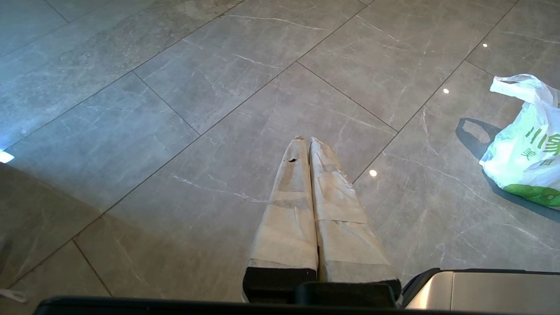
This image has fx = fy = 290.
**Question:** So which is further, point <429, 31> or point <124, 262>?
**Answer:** Point <429, 31>

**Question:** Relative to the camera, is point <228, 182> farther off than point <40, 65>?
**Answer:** No

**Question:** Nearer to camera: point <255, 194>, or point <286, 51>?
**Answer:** Point <255, 194>

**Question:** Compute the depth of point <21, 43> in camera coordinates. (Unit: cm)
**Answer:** 102.4cm

